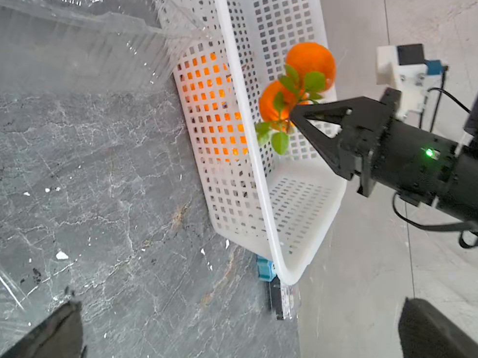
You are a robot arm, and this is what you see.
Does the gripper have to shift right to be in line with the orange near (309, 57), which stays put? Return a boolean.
true
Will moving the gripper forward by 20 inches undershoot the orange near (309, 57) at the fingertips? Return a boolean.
false
